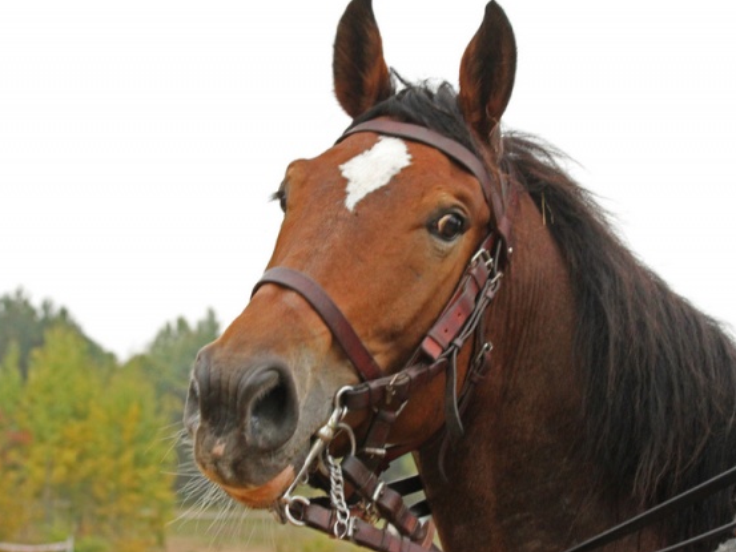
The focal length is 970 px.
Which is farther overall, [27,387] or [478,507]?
[27,387]

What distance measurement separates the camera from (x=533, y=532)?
425 centimetres

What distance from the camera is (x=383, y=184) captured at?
3973mm

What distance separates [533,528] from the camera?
4257 mm

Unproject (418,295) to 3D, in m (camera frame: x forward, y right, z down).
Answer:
(3.88, 0.20, 0.08)

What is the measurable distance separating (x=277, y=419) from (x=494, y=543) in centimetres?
136

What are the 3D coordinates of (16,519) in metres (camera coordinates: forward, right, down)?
(33.49, -11.99, 8.31)

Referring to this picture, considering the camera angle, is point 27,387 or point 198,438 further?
point 27,387

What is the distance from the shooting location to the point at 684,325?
14.5 feet

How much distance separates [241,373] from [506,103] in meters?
1.84

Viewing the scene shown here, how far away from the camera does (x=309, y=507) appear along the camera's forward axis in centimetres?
377

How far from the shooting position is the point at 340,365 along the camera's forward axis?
3722mm

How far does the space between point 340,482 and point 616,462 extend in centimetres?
128

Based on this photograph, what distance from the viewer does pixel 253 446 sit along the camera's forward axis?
133 inches

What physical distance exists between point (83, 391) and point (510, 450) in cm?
4405

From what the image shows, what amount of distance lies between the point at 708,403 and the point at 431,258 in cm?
144

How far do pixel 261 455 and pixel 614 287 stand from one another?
6.15 feet

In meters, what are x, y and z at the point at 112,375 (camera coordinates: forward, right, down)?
(59.23, -15.45, 6.04)

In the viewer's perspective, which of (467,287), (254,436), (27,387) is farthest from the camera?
(27,387)

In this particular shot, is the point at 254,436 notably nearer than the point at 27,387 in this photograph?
Yes

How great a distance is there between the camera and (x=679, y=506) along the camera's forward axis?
3918mm

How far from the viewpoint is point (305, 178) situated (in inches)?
163

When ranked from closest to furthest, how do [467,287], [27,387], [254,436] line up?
[254,436] < [467,287] < [27,387]
